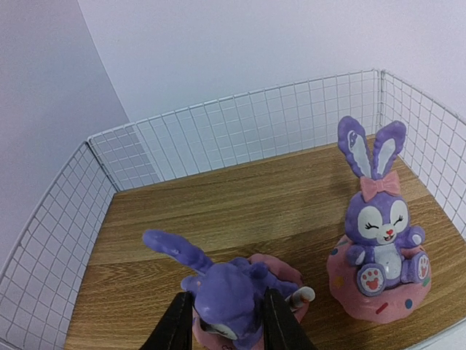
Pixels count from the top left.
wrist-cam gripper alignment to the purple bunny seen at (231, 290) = 2 mm to the right / 15 mm up.
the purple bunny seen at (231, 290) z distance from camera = 83 mm.
